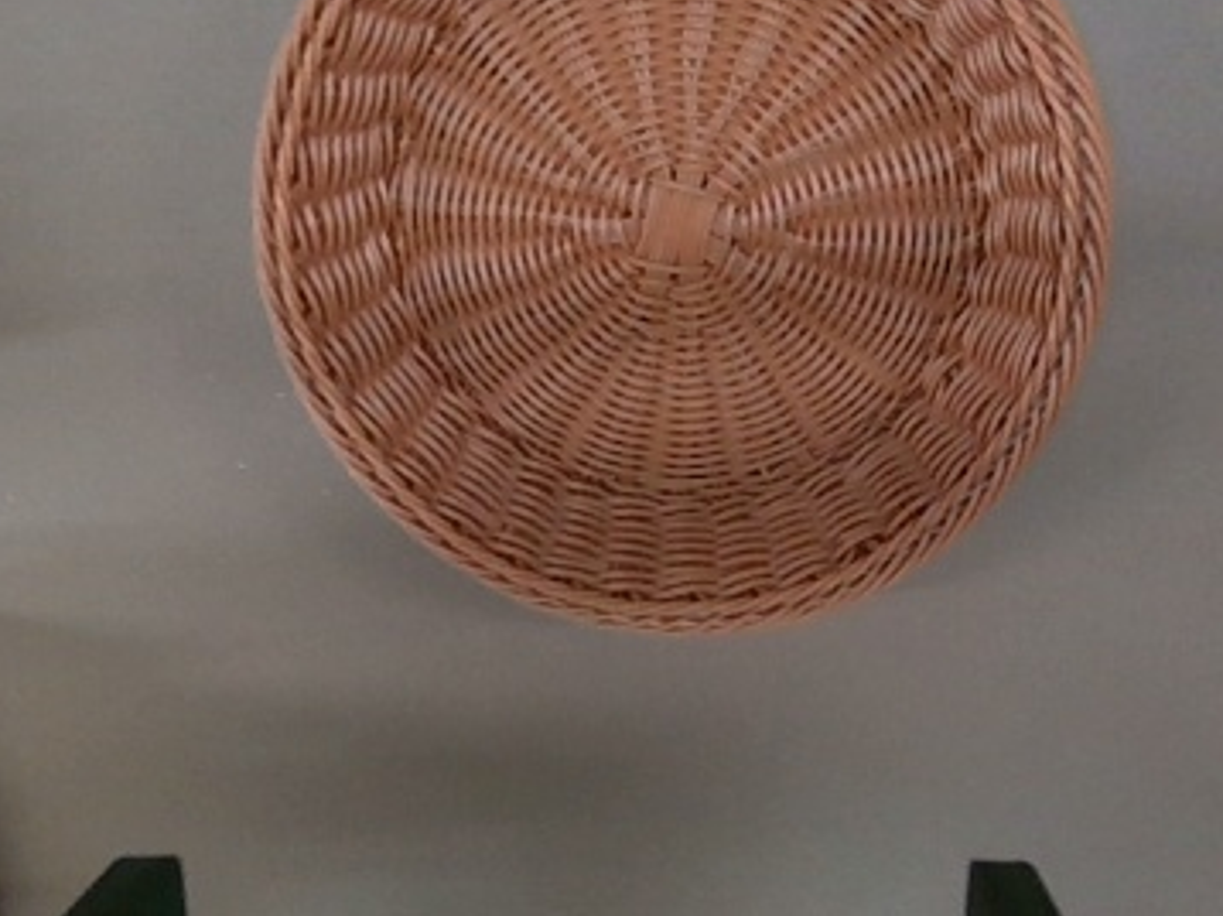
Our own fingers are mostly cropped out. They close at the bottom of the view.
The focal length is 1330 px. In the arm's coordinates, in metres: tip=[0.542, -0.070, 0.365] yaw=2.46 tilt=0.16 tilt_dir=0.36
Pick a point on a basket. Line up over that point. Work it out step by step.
Basket: pixel (678, 199)
Spot straight below the gripper: (721, 316)
Gap right in the picture ≈ -0.016 m
Gap up in the picture ≈ 0.044 m
Picture right, in the arm's axes = (cos(yaw), sin(yaw)) = (cos(2.46), sin(2.46)) = (-0.777, 0.630)
Picture up, in the arm's axes = (-sin(yaw), cos(yaw)) = (-0.630, -0.777)
Move = gap right × picture right + gap up × picture up = -0.016 × (-0.777, 0.630) + 0.044 × (-0.630, -0.777) = (-0.015, -0.044) m
Target = tip + move = (0.542, -0.070) + (-0.015, -0.044) = (0.527, -0.114) m
Distance to move = √((-0.015)² + (-0.044)²) = 0.046 m
Lined up already (within 0.02 m)? 0.046 ≥ 0.02, so no
